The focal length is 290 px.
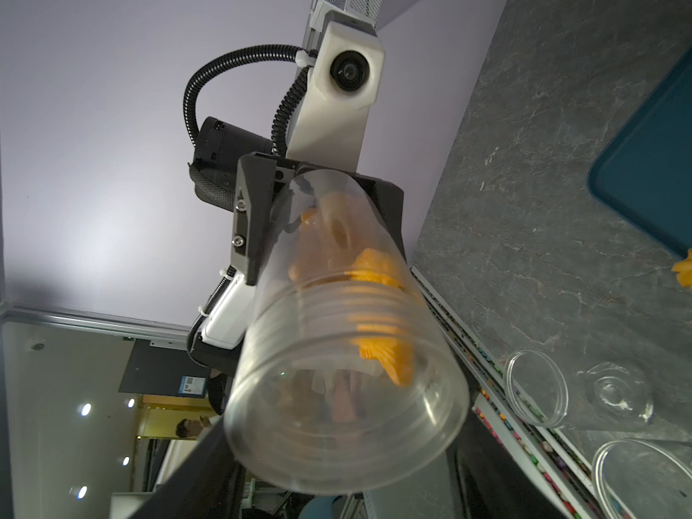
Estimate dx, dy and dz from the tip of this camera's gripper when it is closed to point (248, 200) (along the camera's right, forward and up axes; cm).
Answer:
(-5.2, 5.5, 7.7)

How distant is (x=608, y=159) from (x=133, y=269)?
2.953 ft

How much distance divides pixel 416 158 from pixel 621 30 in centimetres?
38.5

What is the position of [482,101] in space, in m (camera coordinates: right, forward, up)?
(0.290, 0.615, 0.315)

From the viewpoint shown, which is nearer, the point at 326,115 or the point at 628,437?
the point at 326,115

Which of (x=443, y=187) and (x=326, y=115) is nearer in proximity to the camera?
(x=326, y=115)

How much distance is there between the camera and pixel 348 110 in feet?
0.558

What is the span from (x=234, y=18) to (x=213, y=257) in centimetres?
47.3

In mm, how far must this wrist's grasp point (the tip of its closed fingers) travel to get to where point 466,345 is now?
508

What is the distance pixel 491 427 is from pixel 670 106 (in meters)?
0.438

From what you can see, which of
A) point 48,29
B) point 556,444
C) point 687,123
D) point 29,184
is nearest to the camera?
point 687,123

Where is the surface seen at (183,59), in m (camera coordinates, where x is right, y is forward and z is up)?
(-0.322, 0.563, 0.369)

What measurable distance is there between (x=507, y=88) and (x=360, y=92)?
0.538 m

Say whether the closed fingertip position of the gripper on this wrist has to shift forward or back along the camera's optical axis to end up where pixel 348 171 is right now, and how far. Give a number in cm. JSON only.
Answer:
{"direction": "forward", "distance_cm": 10.9}

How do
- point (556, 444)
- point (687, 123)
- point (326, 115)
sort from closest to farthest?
point (326, 115) → point (687, 123) → point (556, 444)

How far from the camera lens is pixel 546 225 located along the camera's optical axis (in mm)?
427

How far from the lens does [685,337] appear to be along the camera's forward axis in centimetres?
27.2

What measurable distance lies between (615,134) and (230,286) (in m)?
0.490

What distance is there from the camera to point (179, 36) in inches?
21.67

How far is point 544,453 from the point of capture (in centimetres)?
38.1

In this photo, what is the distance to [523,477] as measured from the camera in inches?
2.70

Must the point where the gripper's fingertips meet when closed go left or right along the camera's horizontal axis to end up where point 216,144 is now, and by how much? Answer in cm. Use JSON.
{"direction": "left", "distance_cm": 10.5}

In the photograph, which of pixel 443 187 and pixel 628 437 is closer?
pixel 628 437

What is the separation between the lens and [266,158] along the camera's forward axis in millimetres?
171

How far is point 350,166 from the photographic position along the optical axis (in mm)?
203

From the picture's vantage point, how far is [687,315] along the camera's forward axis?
0.274m

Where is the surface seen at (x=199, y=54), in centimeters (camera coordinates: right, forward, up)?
(-29.2, 56.5, 37.9)
